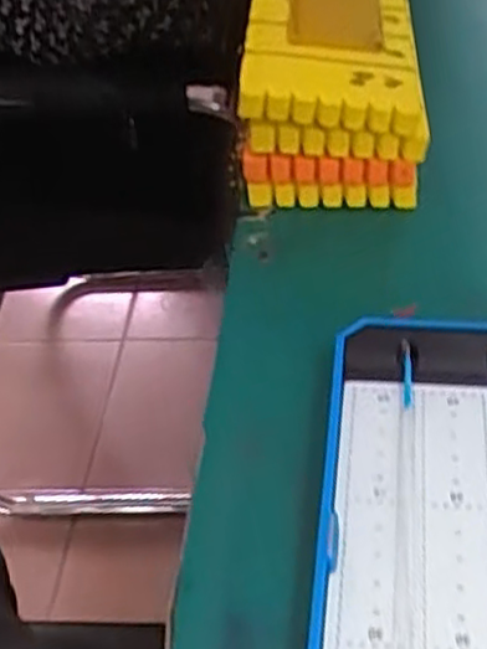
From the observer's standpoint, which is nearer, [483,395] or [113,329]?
[483,395]

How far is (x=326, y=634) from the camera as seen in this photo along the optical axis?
252mm

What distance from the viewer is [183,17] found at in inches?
28.91

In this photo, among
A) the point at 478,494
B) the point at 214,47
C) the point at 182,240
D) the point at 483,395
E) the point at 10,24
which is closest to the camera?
the point at 478,494

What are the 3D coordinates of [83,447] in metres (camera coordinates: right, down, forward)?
(-0.254, 0.197, 1.419)

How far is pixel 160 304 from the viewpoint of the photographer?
157.5cm

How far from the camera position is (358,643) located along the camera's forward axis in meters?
0.251

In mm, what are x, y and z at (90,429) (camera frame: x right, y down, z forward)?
(-246, 171, 1433)

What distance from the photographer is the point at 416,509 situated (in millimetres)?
284

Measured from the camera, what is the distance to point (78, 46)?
825 millimetres

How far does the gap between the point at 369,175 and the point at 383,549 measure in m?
0.195

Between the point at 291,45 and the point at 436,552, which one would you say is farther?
the point at 291,45

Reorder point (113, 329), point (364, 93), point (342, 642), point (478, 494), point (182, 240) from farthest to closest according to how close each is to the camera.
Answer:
point (113, 329) → point (182, 240) → point (364, 93) → point (478, 494) → point (342, 642)

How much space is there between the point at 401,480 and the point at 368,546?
1.17 inches

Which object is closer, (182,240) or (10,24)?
(10,24)

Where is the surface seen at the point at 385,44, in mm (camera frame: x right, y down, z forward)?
(70, -137, 429)

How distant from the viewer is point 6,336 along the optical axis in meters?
1.514

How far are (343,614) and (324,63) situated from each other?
25.6cm

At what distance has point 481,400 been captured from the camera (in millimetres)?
317

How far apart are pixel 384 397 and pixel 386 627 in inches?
3.61

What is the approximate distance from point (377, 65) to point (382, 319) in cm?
14.0

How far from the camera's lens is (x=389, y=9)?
46.4cm

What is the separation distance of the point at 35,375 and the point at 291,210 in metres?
1.109
